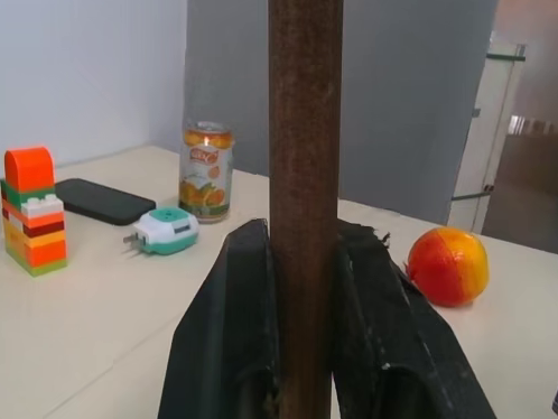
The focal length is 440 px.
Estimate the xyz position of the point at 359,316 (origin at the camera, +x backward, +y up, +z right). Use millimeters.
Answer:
(-67, -16, 12)

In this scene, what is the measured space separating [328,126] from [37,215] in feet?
1.249

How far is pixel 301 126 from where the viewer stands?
7.1 cm

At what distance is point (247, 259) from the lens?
3.07 inches

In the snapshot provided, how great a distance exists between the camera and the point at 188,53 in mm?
893

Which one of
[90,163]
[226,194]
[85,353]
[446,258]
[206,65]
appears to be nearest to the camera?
[85,353]

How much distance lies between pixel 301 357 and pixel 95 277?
0.370 m

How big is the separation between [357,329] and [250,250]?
0.078 ft

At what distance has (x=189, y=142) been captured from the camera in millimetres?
521

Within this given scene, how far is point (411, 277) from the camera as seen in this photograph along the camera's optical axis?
44.9cm

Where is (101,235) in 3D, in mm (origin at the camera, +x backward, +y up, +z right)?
(-486, -30, -199)

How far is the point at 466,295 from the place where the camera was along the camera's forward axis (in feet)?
1.376

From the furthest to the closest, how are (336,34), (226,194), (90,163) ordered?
1. (90,163)
2. (226,194)
3. (336,34)

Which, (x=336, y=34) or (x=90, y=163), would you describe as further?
(x=90, y=163)

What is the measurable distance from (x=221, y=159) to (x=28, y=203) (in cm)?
21.7

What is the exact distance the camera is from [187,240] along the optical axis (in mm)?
473

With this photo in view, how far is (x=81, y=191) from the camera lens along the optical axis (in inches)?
22.81

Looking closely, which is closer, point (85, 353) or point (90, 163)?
point (85, 353)

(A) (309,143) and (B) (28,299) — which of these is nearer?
(A) (309,143)

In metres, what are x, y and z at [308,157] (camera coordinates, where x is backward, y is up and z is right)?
(-0.072, 0.008, 0.005)

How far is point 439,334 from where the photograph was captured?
0.066m

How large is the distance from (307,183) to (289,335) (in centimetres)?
2.9

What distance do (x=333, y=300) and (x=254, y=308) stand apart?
0.064ft
